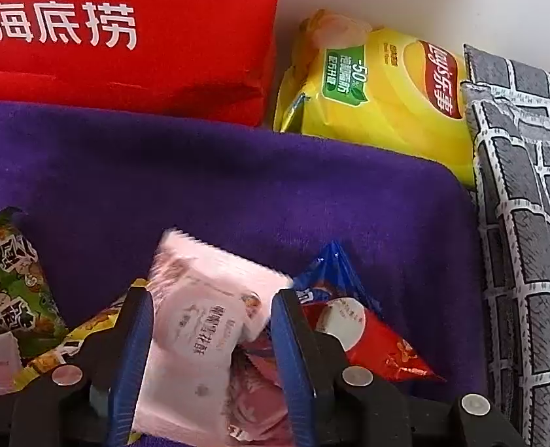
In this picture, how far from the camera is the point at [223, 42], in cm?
approx. 17.2 cm
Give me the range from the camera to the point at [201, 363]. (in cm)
approx. 11.7 cm
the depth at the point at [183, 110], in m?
approx. 0.213 m
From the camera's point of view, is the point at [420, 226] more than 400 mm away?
no
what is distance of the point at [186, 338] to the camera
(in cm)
approx. 11.9 cm
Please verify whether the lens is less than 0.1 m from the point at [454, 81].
no
